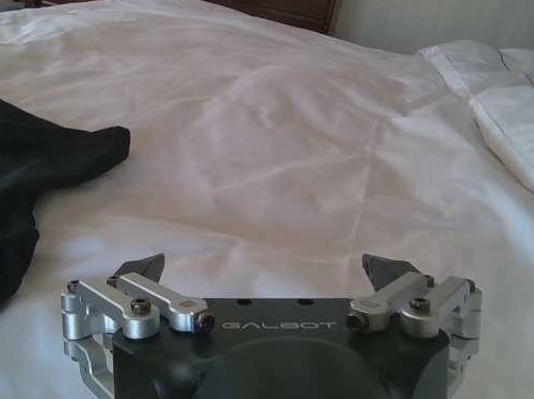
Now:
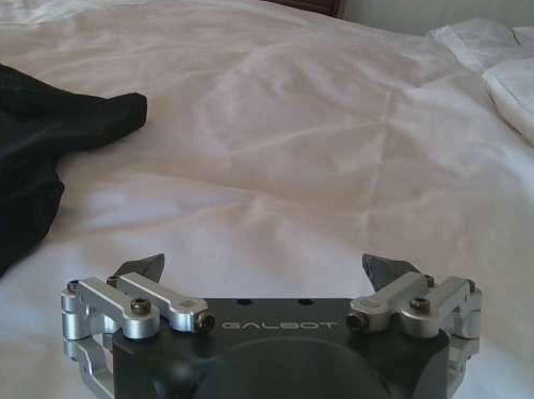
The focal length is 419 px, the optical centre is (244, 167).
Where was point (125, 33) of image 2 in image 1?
[113, 54]
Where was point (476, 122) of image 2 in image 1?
[461, 157]
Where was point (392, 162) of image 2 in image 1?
[376, 200]
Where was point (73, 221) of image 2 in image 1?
[47, 271]
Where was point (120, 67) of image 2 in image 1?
[106, 93]
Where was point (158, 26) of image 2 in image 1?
[147, 46]
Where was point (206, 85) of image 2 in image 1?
[192, 113]
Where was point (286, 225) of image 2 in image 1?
[264, 276]
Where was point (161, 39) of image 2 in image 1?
[149, 61]
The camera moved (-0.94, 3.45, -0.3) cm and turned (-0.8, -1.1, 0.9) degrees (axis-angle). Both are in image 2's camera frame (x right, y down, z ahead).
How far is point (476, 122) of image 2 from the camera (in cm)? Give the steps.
Same point in image 1: (461, 157)
Lens distortion: small
Corrected for the turn = (461, 157) rotated by (0.8, 1.1, -0.9) degrees = (471, 148)
Shift in y = 148 - 122 = 26 px
Pixels from centre = 148 - 167 = -19 px
Depth = (focal length × move down - pixels from centre × move ahead) / shift = (419 × 3.45 - (-19) × (-0.3)) / 26 = (1445.55 - 5.7) / 26 = 1439.85 / 26 = 55.4 cm
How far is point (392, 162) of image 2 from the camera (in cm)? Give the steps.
Same point in image 1: (376, 200)
Lens distortion: small
Corrected for the turn = (376, 200) rotated by (0.8, 1.1, -0.9) degrees = (385, 192)
Shift in y = 192 - 162 = 30 px
Pixels from centre = 192 - 167 = 25 px
Depth = (focal length × move down - pixels from centre × move ahead) / shift = (419 × 3.45 - 25 × (-0.3)) / 30 = (1445.55 - (-7.5)) / 30 = 1453.05 / 30 = 48.4 cm
